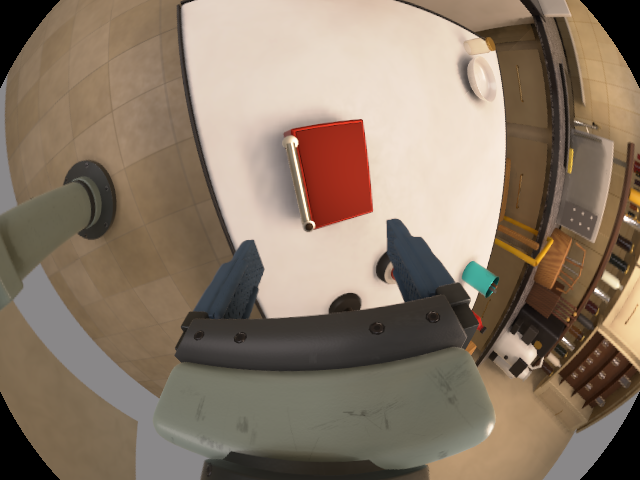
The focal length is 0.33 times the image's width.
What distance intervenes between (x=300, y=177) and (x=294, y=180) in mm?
10

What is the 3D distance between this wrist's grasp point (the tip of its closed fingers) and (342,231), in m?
0.342

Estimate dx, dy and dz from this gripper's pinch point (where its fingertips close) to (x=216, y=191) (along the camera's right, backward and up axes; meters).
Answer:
(-0.197, -0.211, 0.096)

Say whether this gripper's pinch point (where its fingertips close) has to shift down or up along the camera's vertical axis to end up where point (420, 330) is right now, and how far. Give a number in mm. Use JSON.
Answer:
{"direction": "down", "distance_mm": 21}

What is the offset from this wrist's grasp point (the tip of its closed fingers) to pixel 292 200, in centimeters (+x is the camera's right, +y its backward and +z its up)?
(-5.6, -26.8, 8.4)

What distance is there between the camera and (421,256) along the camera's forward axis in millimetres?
98

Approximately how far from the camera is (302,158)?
31.9 centimetres

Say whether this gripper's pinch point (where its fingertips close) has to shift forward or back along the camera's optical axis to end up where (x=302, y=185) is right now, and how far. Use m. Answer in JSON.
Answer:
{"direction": "forward", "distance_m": 0.165}

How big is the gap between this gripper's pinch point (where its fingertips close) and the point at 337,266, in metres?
0.382

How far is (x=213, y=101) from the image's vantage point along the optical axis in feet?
0.958

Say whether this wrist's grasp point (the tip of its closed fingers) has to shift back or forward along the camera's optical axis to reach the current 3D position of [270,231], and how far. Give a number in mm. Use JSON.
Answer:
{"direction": "forward", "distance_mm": 280}

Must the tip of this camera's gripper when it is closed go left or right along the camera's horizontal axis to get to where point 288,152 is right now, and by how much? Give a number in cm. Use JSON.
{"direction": "left", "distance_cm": 4.7}

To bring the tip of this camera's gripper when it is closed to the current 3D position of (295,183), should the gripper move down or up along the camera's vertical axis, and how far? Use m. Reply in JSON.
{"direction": "up", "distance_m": 0.090}

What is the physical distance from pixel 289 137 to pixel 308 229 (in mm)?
147

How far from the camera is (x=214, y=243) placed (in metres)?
1.124

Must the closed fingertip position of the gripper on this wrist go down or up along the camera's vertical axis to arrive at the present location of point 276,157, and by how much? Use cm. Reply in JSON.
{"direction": "up", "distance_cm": 16.0}

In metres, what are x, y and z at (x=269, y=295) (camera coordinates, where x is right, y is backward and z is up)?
(-0.123, -0.497, -0.135)

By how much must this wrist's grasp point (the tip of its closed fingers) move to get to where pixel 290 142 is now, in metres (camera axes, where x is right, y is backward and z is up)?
(-0.044, -0.132, 0.146)

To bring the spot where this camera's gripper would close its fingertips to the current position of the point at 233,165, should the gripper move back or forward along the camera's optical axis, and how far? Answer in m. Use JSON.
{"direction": "forward", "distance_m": 0.202}

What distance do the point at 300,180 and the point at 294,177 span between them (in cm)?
1.0
